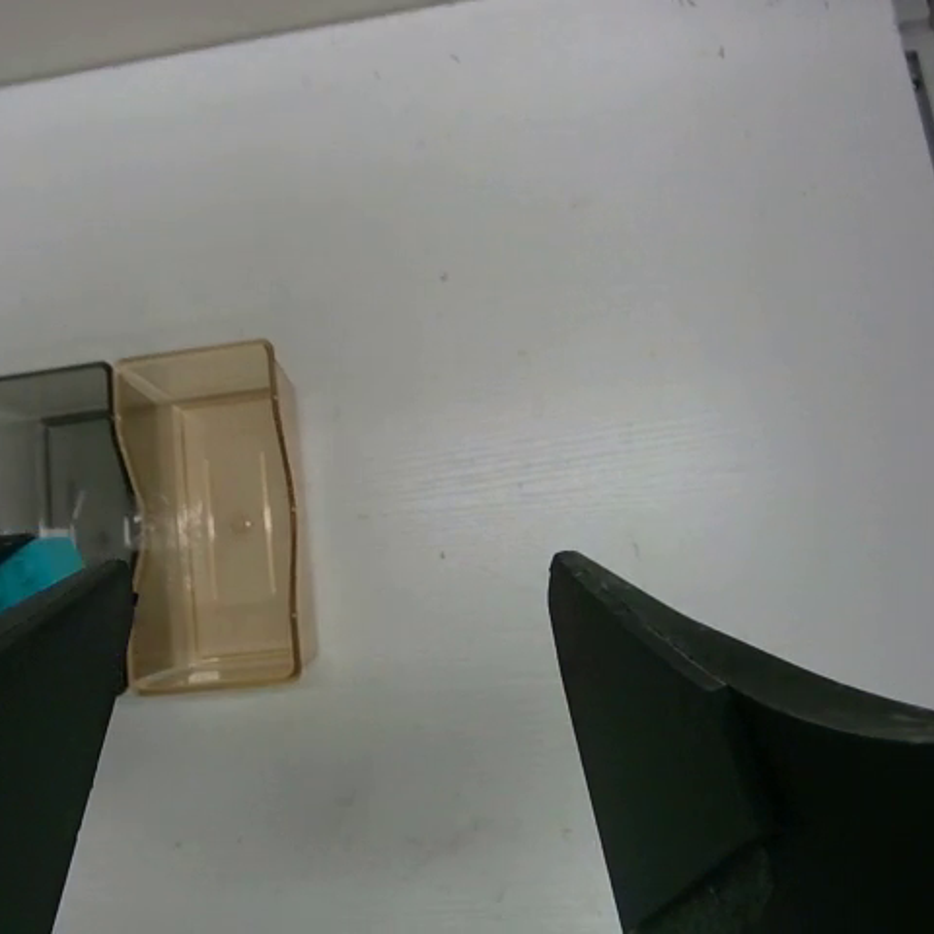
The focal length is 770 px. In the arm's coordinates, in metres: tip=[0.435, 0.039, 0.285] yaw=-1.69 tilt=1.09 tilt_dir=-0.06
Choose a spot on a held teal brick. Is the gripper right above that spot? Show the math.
Held teal brick: at (32, 571)
Going straight down, the gripper lands at: (420, 611)
Gap right in the image ≈ -0.128 m
Gap up in the image ≈ 0.012 m
Image right, in the arm's axes = (cos(yaw), sin(yaw)) = (cos(-1.69), sin(-1.69)) = (-0.119, -0.993)
Image up, in the arm's axes = (-sin(yaw), cos(yaw)) = (0.993, -0.119)
Move = gap right × image right + gap up × image up = -0.128 × (-0.119, -0.993) + 0.012 × (0.993, -0.119) = (0.027, 0.126) m
New position = tip + move = (0.435, 0.039) + (0.027, 0.126) = (0.462, 0.165) m
Length of the move = √(0.027² + 0.126²) = 0.129 m
Lined up (within 0.02 m)? 0.129 ≥ 0.02, so no
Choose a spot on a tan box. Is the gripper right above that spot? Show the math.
Tan box: at (207, 516)
Going straight down, the gripper lands at: (420, 611)
Gap right in the image ≈ -0.114 m
Gap up in the image ≈ 0.054 m
Image right, in the arm's axes = (cos(yaw), sin(yaw)) = (cos(-1.69), sin(-1.69)) = (-0.119, -0.993)
Image up, in the arm's axes = (-sin(yaw), cos(yaw)) = (0.993, -0.119)
Move = gap right × image right + gap up × image up = -0.114 × (-0.119, -0.993) + 0.054 × (0.993, -0.119) = (0.067, 0.107) m
New position = tip + move = (0.435, 0.039) + (0.067, 0.107) = (0.502, 0.146) m
Length of the move = √(0.067² + 0.107²) = 0.126 m
Lined up (within 0.02 m)? 0.126 ≥ 0.02, so no
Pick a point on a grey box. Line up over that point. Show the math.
Grey box: at (41, 438)
Going straight down, the gripper lands at: (420, 611)
Gap right in the image ≈ -0.214 m
Gap up in the image ≈ 0.101 m
Image right, in the arm's axes = (cos(yaw), sin(yaw)) = (cos(-1.69), sin(-1.69)) = (-0.119, -0.993)
Image up, in the arm's axes = (-sin(yaw), cos(yaw)) = (0.993, -0.119)
Move = gap right × image right + gap up × image up = -0.214 × (-0.119, -0.993) + 0.101 × (0.993, -0.119) = (0.126, 0.200) m
New position = tip + move = (0.435, 0.039) + (0.126, 0.200) = (0.561, 0.239) m
Length of the move = √(0.126² + 0.200²) = 0.236 m
Lined up to begin with (within 0.02 m)? 0.236 ≥ 0.02, so no
